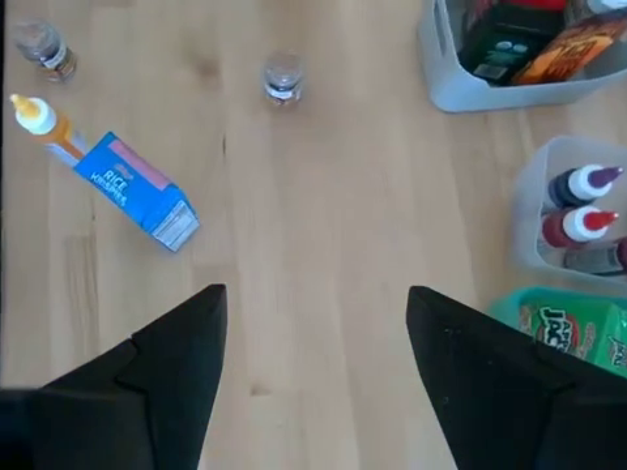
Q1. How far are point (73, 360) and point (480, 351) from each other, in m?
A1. 0.419

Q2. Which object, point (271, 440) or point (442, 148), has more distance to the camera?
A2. point (442, 148)

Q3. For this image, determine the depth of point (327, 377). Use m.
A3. 0.411

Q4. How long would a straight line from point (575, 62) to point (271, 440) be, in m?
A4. 0.463

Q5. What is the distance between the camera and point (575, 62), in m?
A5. 0.423

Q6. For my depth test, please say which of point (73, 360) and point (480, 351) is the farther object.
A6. point (73, 360)

